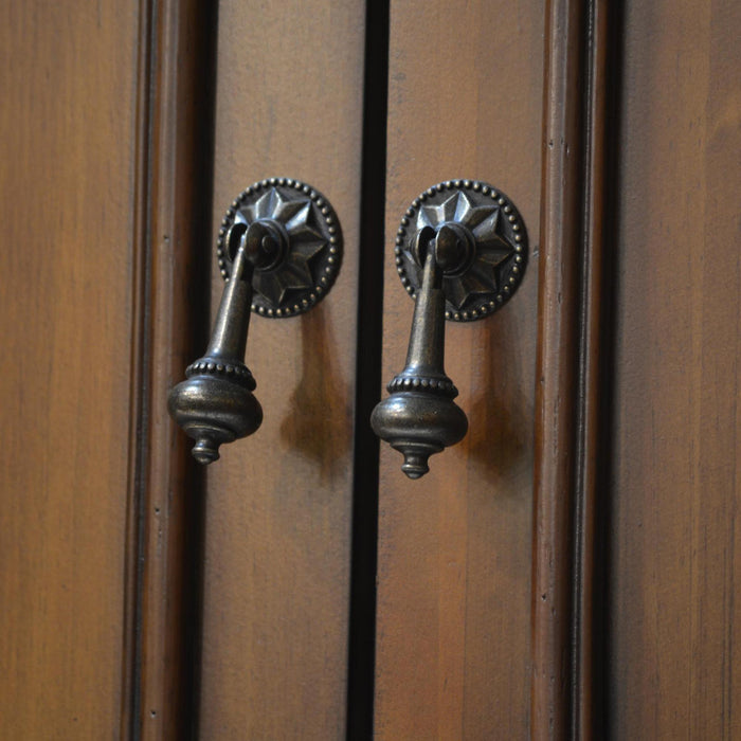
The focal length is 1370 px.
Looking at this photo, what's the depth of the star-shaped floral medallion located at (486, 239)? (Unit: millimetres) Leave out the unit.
336
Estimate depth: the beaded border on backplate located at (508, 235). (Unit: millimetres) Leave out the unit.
337
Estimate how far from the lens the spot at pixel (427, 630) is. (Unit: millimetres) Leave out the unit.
341
